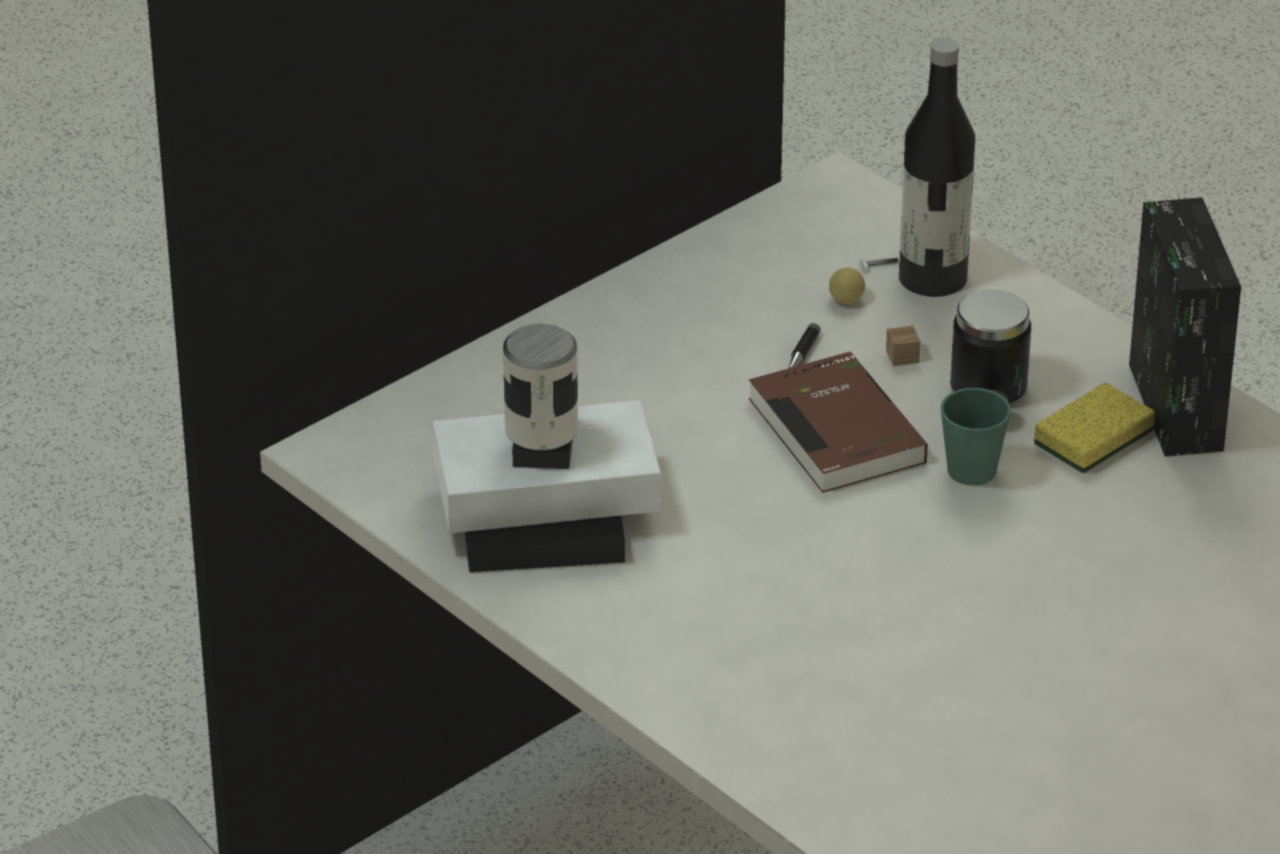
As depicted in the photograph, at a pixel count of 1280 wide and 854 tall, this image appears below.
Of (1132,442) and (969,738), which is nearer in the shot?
(969,738)

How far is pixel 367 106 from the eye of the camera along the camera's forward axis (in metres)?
4.424

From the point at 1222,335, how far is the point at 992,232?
172.0cm

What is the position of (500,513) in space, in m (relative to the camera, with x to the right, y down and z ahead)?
(-0.140, 0.087, 4.238)

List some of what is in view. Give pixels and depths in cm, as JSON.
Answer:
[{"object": "cube", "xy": [903, 345], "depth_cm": 450.1}, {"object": "box", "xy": [1184, 326], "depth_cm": 428.8}]

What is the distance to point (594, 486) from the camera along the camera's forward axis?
4.237m

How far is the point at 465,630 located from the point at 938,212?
0.817 metres

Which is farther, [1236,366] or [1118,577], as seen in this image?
[1236,366]

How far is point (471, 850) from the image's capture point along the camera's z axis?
4996 mm

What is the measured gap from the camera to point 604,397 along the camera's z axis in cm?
447.2

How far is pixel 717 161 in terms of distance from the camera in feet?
15.985

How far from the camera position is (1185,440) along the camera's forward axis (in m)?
4.380

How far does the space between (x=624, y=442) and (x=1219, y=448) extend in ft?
2.065

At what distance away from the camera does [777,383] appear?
4448 mm

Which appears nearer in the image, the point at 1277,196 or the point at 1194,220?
the point at 1194,220

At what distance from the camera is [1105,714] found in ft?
13.352

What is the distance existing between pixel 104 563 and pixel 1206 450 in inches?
64.89

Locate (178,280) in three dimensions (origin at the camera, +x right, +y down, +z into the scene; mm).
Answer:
(-477, -151, 4359)
